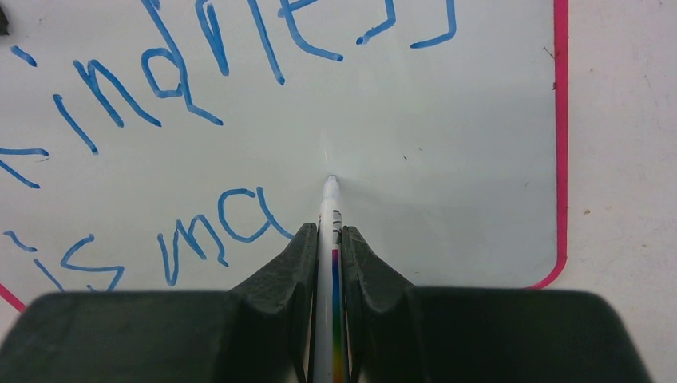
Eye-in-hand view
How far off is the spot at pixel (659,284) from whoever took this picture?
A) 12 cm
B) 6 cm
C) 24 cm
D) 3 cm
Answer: C)
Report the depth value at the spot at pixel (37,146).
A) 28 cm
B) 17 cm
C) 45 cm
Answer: B)
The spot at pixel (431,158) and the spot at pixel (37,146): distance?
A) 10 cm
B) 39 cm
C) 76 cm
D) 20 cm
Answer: D)
